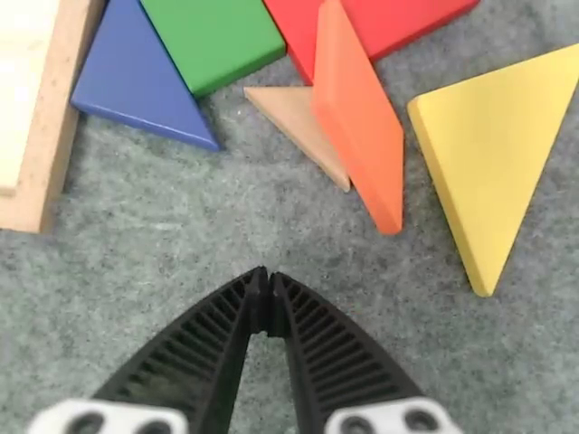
Input: Am I right that point (x=307, y=24) is closer to the camera than the orange parallelogram at (x=356, y=118), or not? Reply YES or NO.
Output: NO
Input: Distance of the tan triangle at (x=289, y=113) from camera < 5.7cm? Reply YES or NO.
Output: NO
Input: What's the range from the camera to point (x=104, y=362)? No need to be exact.
Output: 13cm
Input: Give the depth of point (x=503, y=293) relative to the camera. No need to be exact.
Output: 14cm
Input: Tell me how far into the scene point (x=451, y=168) sits, measured from the camera. No need to be exact.
Output: 13cm
Input: Any idea how far point (x=451, y=168) is from the tan triangle at (x=289, y=113)? No need to be exact.
Output: 5cm
